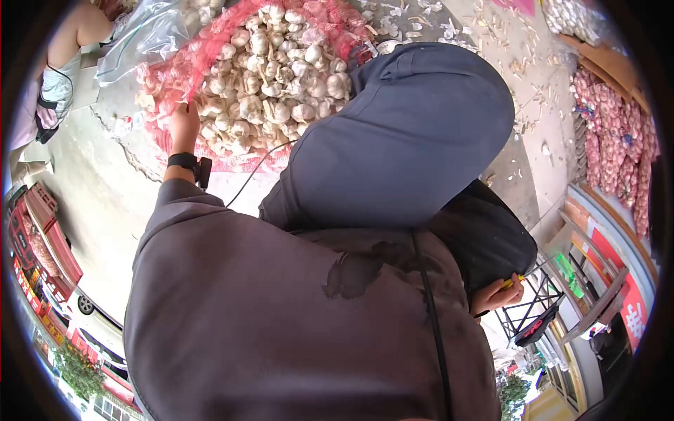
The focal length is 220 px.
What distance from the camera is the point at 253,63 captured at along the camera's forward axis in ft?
1.34

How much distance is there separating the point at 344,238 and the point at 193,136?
334 millimetres

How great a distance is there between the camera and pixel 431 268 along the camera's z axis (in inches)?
9.15

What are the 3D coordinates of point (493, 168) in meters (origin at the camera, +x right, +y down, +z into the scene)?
(0.686, -0.179, 0.748)

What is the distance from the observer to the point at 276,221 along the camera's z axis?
1.056ft

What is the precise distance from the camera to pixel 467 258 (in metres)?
0.36

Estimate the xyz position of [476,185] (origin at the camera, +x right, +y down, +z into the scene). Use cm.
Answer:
(42.2, -7.2, 54.9)

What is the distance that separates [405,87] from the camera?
0.634ft

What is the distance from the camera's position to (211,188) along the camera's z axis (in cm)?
68.9

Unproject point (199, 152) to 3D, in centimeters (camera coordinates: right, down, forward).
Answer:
(-36.3, -15.1, 47.7)

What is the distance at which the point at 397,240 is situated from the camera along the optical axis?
0.25 m

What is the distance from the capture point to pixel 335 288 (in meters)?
0.14

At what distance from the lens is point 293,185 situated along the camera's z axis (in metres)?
0.29

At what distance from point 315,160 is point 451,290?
9.29 inches
